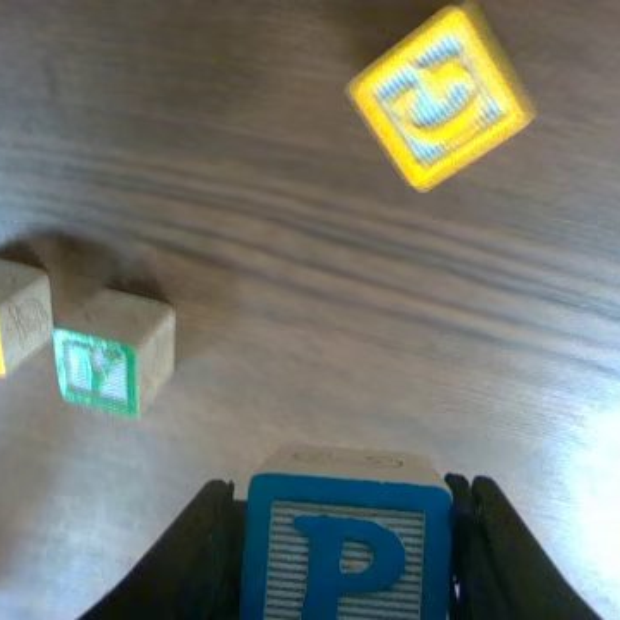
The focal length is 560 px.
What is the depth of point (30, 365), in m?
0.238
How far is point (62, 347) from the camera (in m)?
0.189
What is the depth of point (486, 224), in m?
0.173
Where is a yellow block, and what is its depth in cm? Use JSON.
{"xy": [438, 97], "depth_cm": 13.2}
